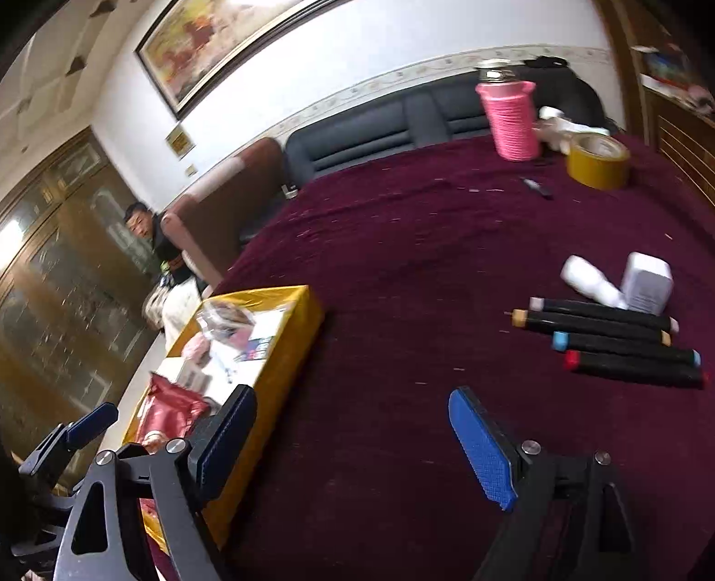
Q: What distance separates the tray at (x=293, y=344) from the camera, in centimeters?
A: ~27.2 cm
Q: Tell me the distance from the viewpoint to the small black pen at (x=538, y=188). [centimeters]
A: ~31.3 cm
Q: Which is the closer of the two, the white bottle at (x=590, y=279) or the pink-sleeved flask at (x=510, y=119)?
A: the white bottle
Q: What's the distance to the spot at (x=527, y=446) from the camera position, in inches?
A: ~2.6 in
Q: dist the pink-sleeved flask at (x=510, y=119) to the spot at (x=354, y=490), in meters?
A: ~0.531 m
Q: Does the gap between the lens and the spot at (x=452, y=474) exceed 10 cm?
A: yes
